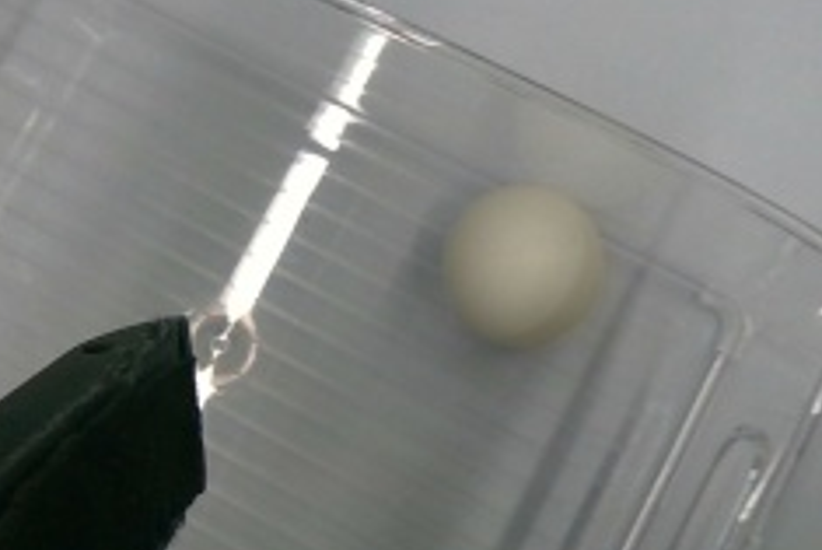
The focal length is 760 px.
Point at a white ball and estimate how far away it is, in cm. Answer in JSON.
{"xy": [526, 257], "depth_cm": 17.7}
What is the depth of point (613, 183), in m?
0.22
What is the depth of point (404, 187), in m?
0.22
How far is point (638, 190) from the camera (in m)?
0.22
